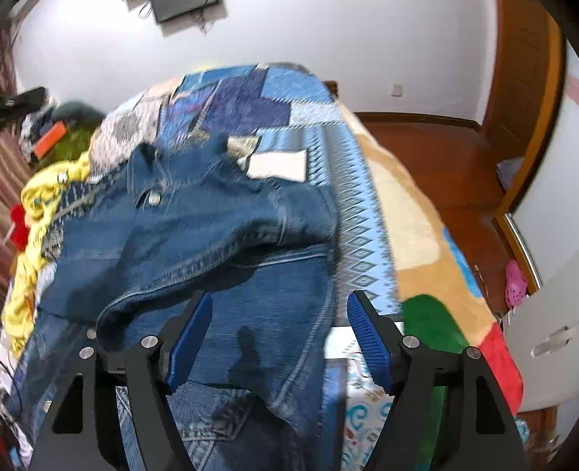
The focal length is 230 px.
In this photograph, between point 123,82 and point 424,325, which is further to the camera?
point 123,82

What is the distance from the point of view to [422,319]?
0.164m

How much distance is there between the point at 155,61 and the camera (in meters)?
0.990

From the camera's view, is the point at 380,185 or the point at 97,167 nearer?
the point at 380,185

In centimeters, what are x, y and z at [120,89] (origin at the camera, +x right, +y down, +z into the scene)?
(-117.1, -103.9, 106.6)

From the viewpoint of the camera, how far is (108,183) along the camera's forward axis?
1.382 ft

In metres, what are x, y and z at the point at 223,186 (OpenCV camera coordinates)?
(-0.086, -0.064, 0.292)

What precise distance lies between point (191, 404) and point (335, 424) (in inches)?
4.11

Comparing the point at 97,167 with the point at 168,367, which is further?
the point at 97,167

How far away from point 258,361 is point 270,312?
4.0 centimetres

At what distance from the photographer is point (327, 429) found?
0.124 metres

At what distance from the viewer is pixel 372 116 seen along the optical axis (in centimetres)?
144.6

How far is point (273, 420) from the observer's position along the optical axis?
11.5 centimetres

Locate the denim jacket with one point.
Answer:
[217,228]

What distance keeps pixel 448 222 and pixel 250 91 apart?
37.21 inches

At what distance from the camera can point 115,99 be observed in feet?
3.650

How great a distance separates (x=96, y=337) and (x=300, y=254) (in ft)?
0.738

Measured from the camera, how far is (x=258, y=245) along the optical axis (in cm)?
20.7
